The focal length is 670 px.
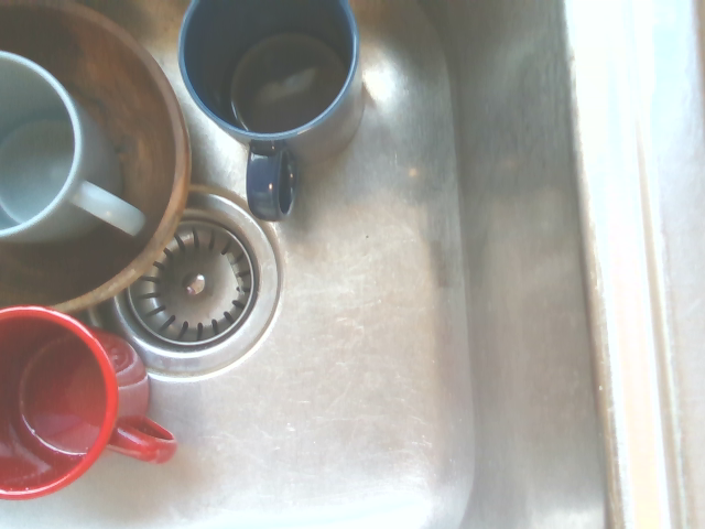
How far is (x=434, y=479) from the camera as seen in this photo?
15.82 inches

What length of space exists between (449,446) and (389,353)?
66 mm

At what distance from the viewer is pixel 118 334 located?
410 mm

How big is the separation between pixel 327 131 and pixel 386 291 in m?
0.11

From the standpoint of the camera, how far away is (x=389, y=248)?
415mm

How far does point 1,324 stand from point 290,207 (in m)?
0.16

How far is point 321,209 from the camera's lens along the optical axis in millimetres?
413

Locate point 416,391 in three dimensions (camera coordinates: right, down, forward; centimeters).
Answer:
(3.8, 8.1, 40.7)

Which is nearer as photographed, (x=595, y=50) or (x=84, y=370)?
(x=595, y=50)

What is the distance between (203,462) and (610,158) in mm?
299

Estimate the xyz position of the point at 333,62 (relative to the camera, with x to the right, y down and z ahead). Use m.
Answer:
(-0.013, -0.120, 0.410)

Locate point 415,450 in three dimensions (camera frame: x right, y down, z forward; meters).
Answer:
(0.037, 0.116, 0.404)

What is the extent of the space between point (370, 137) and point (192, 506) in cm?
24.9

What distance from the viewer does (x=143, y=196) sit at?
1.310 feet

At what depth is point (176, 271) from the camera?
1.366 feet

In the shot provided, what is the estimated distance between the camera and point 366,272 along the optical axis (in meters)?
0.41

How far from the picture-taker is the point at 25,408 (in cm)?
39.8

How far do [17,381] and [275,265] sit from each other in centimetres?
16.5

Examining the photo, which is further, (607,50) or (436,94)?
(436,94)

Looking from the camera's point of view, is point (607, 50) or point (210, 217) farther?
point (210, 217)

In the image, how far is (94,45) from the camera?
0.38 m
